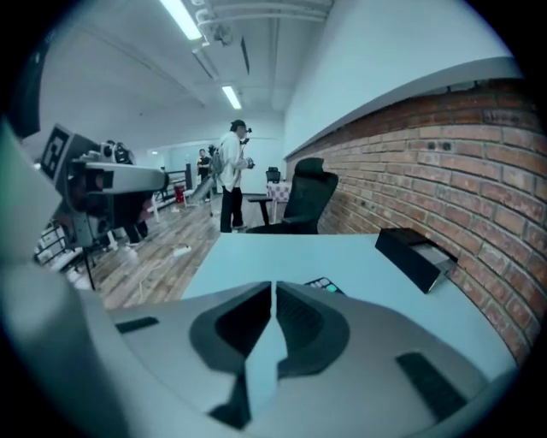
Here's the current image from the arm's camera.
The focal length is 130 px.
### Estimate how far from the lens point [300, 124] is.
1.779 m

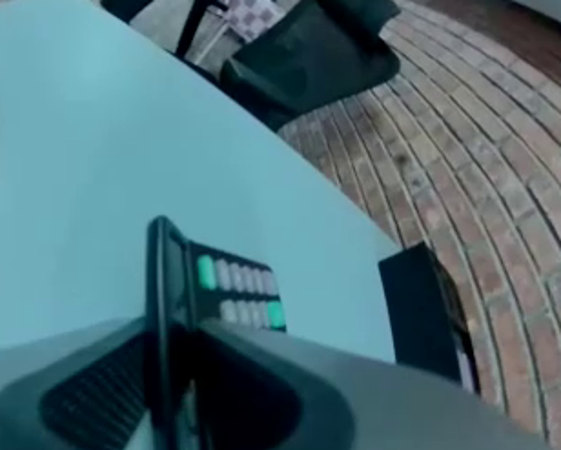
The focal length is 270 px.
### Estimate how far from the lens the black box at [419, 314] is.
0.385 m

